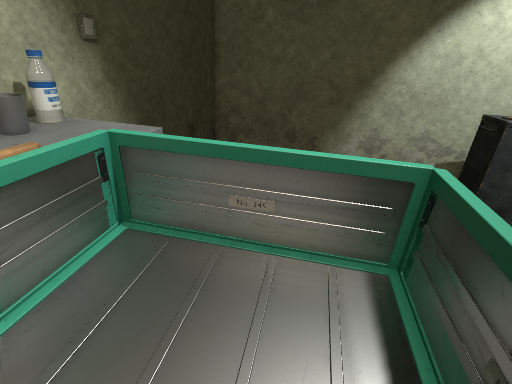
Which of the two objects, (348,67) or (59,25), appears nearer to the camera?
(59,25)

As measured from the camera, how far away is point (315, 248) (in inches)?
16.15

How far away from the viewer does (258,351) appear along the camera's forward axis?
0.903ft

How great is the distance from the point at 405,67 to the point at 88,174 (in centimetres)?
244.6

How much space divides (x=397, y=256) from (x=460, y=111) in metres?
2.417

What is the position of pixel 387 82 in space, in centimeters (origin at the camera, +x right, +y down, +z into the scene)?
(105.8, -88.1, 221.5)

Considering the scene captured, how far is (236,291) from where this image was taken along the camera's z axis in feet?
1.128

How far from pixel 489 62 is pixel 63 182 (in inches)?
108.19

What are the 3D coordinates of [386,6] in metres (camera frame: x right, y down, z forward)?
(0.957, -1.361, 2.020)

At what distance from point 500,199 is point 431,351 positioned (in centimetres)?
219.4

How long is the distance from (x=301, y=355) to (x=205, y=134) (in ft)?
7.654

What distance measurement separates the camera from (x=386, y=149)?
2425 millimetres

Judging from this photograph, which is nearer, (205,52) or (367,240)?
(367,240)

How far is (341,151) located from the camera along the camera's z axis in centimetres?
251.5

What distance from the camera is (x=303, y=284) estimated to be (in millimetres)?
361

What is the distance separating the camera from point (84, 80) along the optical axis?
110.7 cm

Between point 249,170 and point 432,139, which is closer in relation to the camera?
point 249,170

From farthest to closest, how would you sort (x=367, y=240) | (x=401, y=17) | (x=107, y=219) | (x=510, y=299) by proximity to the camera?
(x=401, y=17) → (x=107, y=219) → (x=367, y=240) → (x=510, y=299)

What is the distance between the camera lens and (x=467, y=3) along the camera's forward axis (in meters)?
1.919

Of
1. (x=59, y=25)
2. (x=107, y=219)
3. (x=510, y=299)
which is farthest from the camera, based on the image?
(x=59, y=25)

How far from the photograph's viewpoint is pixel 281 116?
250.1 centimetres

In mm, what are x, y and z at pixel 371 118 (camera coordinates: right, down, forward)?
(985, -627, 2349)

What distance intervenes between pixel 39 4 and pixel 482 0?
2.574 metres
